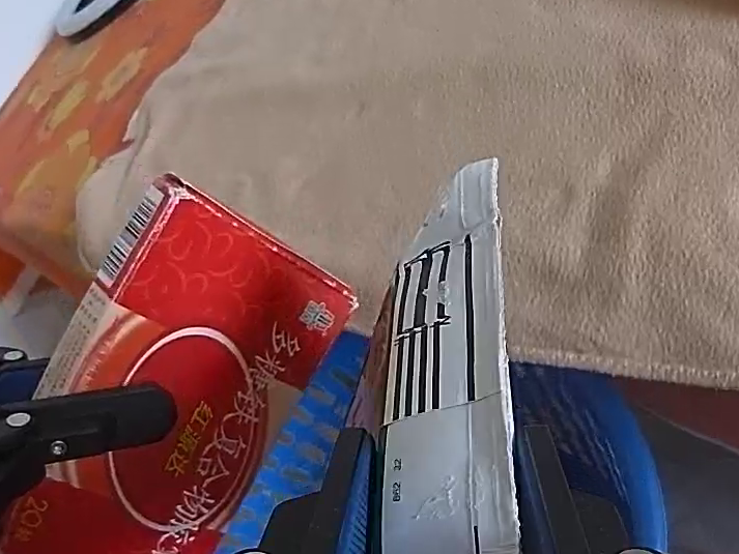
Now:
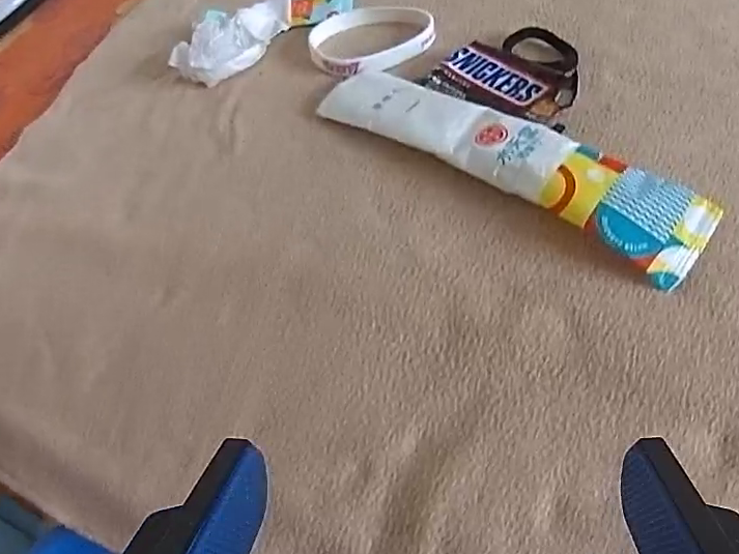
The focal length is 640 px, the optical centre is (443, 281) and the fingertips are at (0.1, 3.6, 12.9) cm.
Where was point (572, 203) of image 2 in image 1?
out of view
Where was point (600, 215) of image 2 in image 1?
out of view
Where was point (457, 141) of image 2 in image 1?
out of view
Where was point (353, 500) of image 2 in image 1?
[559, 219]
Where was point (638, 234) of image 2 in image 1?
out of view
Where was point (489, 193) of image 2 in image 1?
out of view
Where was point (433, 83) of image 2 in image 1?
out of view
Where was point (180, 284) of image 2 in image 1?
[373, 99]
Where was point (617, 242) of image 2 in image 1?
out of view
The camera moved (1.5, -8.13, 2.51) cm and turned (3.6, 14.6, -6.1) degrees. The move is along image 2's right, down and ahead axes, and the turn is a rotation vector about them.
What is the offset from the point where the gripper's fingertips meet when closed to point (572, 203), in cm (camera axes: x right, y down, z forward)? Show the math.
Match in image 1: out of view, so can't triangulate
Estimated depth ≈ 24.2 cm
Right of the camera = (x − centre x) × depth ÷ focal length = (572 − 443) × 24.2 ÷ 640 = 4.9 cm
Down from the camera = (y − centre y) × depth ÷ focal length = (203 − 281) × 24.2 ÷ 640 = -2.9 cm
From the fingertips = (right, down, depth) − fingertips = (4.9, -2.9, 24.2) − (0.1, 3.6, 12.9) = (4.8, -6.5, 11.3) cm
Between the fingers? no
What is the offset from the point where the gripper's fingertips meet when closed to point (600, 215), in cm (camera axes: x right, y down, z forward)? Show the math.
Match in image 1: out of view, so can't triangulate
Estimated depth ≈ 23.8 cm
Right of the camera ≈ 6.0 cm
Down from the camera ≈ -2.5 cm
From the fingertips = (right, down, depth) − fingertips = (6.0, -2.5, 23.8) − (0.1, 3.6, 12.9) = (5.9, -6.1, 10.9) cm
Between the fingers? no
